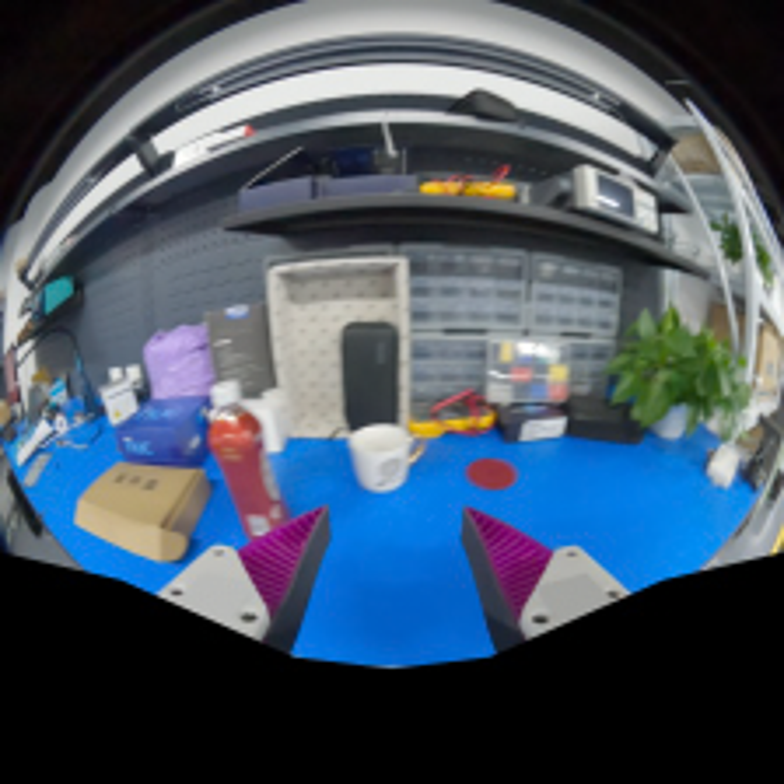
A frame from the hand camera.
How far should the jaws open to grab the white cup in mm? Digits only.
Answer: 83
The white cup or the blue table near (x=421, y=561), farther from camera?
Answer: white cup
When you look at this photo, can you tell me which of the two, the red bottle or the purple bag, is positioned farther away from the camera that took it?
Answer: purple bag
